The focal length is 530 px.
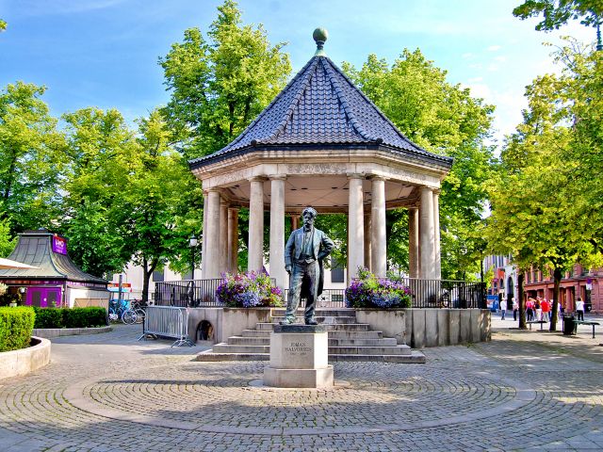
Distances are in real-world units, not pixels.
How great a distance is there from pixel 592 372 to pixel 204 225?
1434 cm

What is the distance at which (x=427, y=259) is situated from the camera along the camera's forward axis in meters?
20.2

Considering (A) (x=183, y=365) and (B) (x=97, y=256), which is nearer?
(A) (x=183, y=365)

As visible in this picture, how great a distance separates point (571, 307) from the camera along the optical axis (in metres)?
65.1

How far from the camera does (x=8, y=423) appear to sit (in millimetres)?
7367

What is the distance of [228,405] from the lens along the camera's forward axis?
8.53m

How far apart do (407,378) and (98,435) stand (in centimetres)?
669

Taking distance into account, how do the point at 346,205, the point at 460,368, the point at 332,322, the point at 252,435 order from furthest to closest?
the point at 346,205, the point at 332,322, the point at 460,368, the point at 252,435

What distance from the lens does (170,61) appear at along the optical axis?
98.2 feet

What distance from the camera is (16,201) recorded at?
36.9 m

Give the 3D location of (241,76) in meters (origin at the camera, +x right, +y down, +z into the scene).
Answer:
(-3.08, -7.68, 27.44)

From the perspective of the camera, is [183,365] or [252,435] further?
[183,365]

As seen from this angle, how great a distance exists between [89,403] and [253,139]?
1148cm

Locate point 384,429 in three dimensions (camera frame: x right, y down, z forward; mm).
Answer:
(1107, 2709, 7086)

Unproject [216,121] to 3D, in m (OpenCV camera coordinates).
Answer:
(-4.41, -5.39, 27.61)

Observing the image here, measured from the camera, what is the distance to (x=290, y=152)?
59.7 ft

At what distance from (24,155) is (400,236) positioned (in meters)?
27.0

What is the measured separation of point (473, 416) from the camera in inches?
311

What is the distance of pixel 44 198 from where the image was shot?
37.3 m

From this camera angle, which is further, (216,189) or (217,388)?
(216,189)

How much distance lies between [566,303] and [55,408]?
2697 inches

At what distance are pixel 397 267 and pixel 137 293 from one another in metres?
37.3

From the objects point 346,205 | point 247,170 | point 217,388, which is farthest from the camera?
point 346,205
